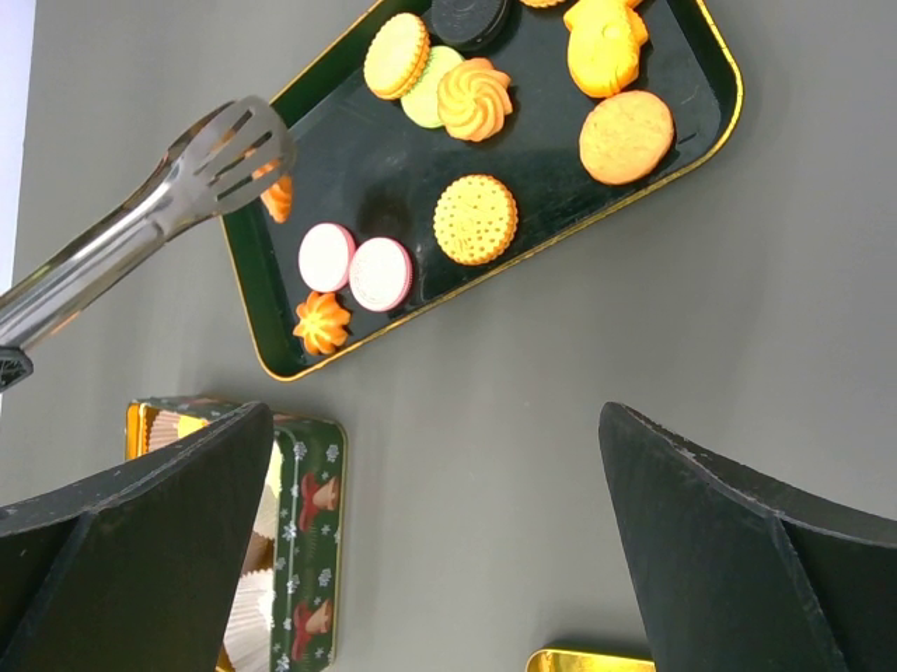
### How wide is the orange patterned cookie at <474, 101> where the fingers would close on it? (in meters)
0.038 meters or so.

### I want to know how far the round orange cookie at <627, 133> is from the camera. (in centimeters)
Approximately 25.4 centimeters.

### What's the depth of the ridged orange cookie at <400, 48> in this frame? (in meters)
0.314 meters, roughly.

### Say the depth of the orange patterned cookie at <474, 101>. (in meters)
That's 0.287 meters.

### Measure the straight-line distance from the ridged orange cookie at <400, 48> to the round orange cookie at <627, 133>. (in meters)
That's roughly 0.145 meters.

